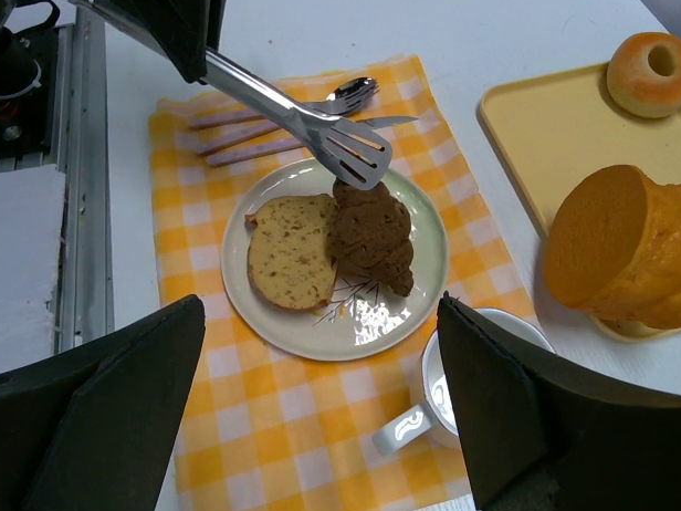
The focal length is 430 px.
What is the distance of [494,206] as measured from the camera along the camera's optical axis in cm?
43.4

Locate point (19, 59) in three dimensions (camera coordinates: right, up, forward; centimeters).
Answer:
(-35.9, 21.9, 47.9)

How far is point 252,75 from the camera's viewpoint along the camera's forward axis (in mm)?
312

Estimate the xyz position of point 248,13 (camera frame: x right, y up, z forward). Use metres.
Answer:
(-0.123, 0.322, 0.574)

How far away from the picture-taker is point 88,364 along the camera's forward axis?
0.084m

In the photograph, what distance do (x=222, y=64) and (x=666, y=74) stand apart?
461 millimetres

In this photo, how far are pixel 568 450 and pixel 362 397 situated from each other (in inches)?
11.48

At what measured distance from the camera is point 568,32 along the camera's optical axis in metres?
0.546

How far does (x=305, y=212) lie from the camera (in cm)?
39.3

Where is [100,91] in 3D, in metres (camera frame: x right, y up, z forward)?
(-0.292, 0.200, 0.521)

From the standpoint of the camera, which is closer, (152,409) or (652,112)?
(152,409)

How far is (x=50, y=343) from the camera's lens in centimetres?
37.5

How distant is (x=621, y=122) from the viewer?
18.76 inches

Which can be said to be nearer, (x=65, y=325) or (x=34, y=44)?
(x=65, y=325)

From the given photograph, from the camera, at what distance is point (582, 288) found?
1.069 feet

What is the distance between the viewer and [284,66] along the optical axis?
0.526 m

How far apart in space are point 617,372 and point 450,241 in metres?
0.176

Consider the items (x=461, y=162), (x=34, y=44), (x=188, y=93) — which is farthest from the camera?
(x=34, y=44)

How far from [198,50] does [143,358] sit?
0.868 feet

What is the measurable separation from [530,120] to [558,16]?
0.194m

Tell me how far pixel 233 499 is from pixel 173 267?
201 millimetres

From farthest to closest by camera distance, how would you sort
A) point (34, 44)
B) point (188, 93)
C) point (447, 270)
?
1. point (34, 44)
2. point (188, 93)
3. point (447, 270)

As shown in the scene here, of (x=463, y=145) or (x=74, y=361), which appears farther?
(x=463, y=145)
